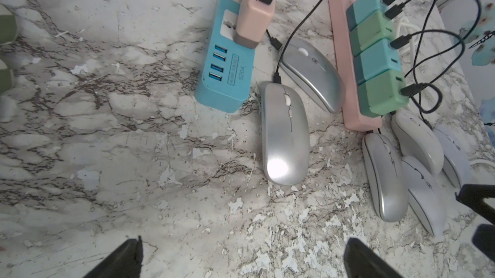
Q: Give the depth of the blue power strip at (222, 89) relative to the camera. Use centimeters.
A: I'd estimate 19.8 centimeters.
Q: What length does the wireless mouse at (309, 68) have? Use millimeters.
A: Around 105 millimeters long.
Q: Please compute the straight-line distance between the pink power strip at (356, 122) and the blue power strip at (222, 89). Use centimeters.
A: I get 19.1 centimeters.
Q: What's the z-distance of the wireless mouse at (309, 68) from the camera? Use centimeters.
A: Maybe 26.5 centimeters.
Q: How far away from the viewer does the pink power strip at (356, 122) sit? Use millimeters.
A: It's roughly 277 millimeters from the lens.
